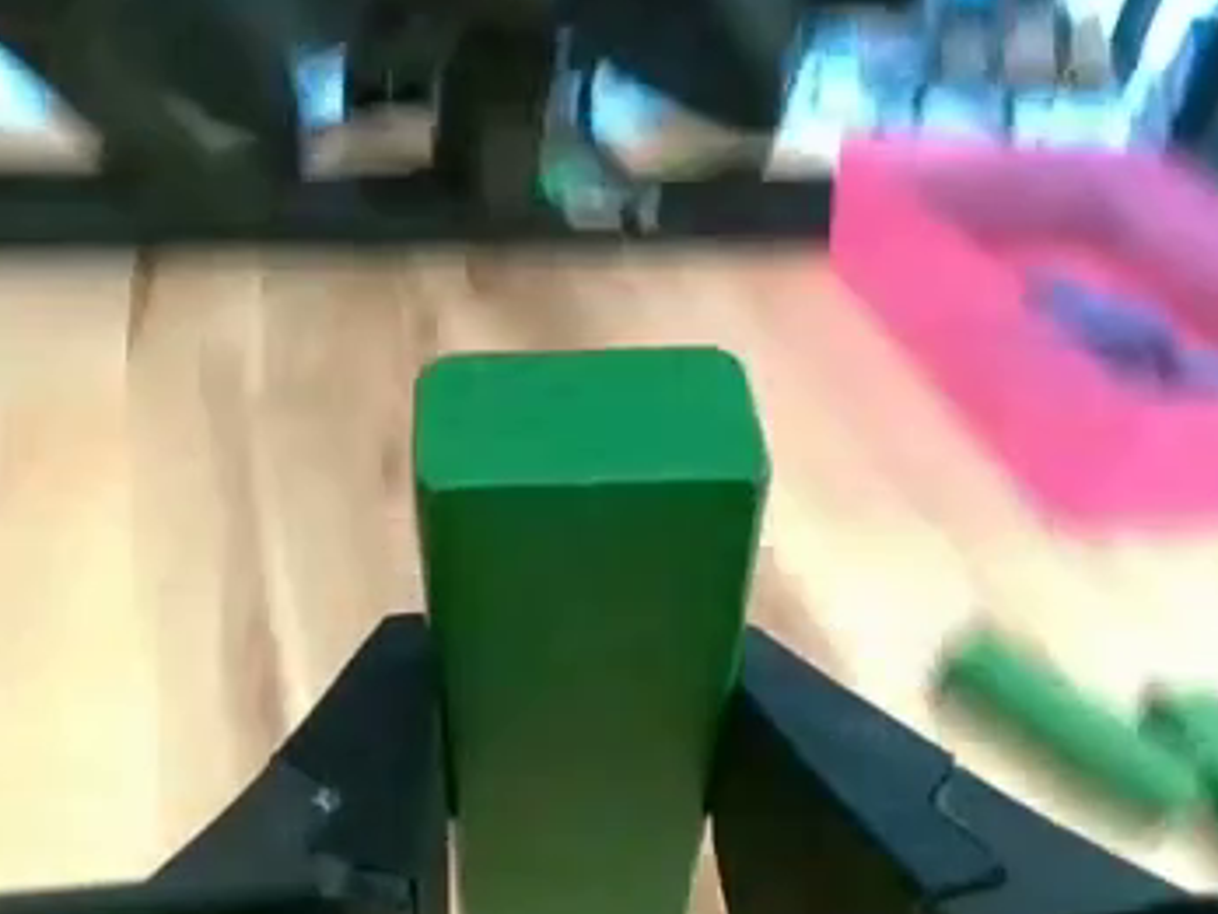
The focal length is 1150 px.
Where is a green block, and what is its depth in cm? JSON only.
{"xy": [589, 453], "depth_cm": 7.5}
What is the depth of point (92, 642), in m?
0.330
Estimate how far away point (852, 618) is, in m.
0.377
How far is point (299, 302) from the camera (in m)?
0.505
